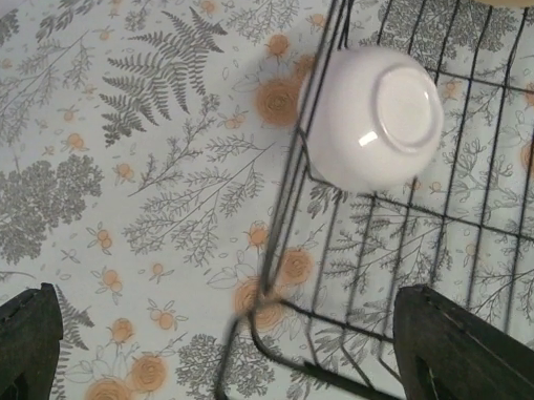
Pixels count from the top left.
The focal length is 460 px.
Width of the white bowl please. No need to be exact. Approx. 9cm
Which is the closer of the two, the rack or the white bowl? The white bowl
